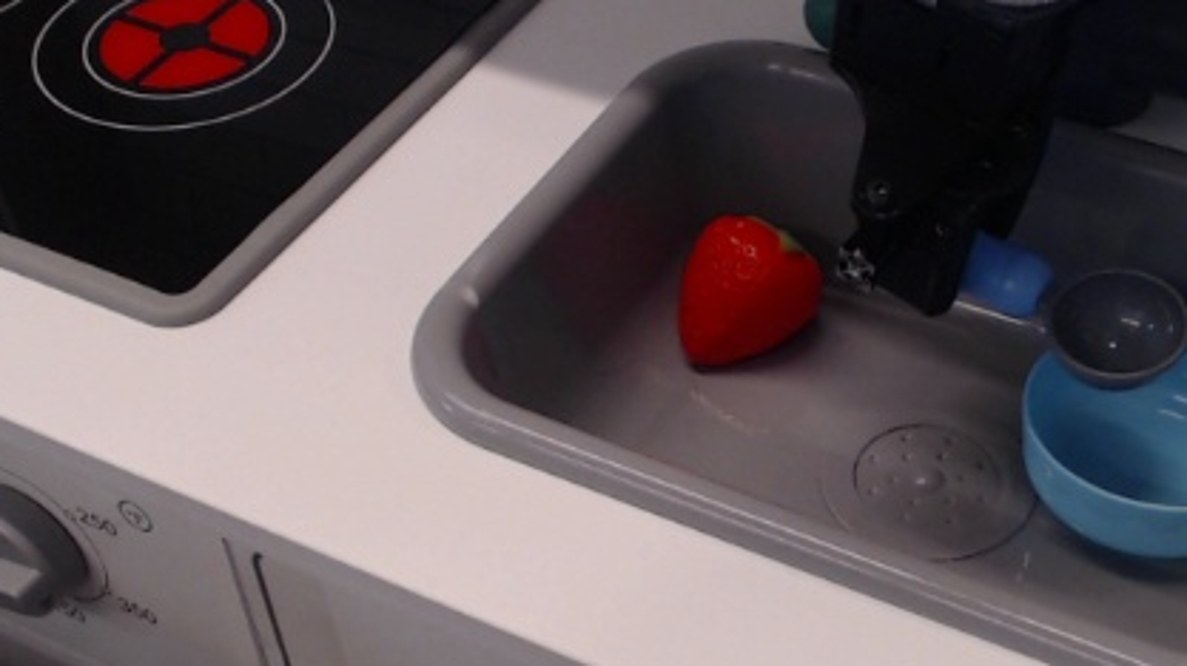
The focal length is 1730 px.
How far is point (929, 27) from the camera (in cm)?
40.3
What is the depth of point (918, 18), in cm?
40.3
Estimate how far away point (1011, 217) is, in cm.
47.7
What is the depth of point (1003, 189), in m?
0.469
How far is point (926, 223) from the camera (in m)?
0.428
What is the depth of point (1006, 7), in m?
0.380
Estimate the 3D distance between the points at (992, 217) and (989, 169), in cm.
1.7
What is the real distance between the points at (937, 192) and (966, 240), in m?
0.020
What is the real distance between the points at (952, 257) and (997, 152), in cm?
4.2
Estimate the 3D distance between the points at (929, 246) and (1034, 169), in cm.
5.1
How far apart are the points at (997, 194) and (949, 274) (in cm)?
4.0
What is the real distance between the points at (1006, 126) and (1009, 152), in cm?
3.7
